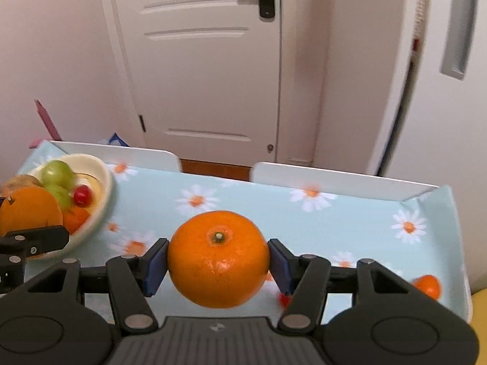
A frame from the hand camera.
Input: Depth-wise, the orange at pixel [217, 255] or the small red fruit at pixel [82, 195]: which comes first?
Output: the orange
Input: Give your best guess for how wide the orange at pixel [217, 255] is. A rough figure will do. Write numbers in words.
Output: five centimetres
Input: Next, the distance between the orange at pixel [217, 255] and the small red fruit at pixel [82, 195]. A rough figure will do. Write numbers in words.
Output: twenty-nine centimetres
